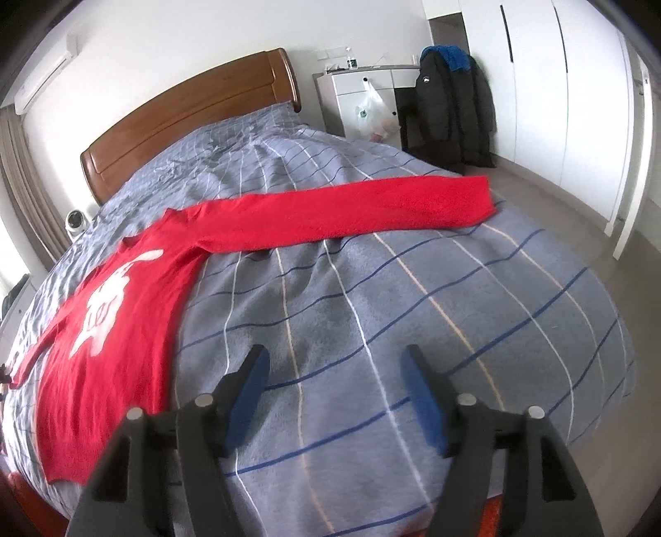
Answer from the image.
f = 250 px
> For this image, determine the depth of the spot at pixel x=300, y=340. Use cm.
17
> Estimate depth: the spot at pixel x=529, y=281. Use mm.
139
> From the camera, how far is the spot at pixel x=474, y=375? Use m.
0.11
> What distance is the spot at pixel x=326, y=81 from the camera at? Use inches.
52
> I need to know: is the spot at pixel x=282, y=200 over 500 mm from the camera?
no
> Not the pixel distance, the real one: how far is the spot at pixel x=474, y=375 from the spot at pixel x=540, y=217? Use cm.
148
